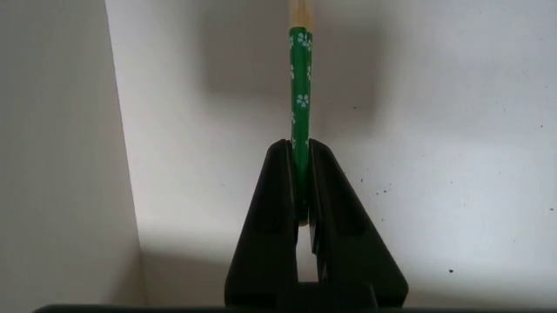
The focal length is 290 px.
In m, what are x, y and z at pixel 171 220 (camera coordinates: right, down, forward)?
(-0.076, 0.046, 0.205)

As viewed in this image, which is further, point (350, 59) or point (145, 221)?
point (145, 221)

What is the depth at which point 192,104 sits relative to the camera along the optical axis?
0.170 metres

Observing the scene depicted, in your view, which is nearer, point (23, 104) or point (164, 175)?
point (23, 104)

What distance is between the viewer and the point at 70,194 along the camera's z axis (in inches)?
5.87

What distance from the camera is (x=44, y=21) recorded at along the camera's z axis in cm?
12.4

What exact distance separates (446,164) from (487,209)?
3.8cm

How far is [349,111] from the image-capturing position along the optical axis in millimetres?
156

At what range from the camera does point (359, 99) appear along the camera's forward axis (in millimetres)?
152

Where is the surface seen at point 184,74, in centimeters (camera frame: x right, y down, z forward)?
(-5.2, -4.6, 16.3)

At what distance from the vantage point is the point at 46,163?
13.4 centimetres

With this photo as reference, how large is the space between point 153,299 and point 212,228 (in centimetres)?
10.3

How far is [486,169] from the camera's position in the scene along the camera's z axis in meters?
0.154

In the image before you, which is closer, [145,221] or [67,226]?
[67,226]

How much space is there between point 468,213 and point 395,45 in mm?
106

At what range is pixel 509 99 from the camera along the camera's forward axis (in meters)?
0.138

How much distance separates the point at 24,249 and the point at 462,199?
224 millimetres
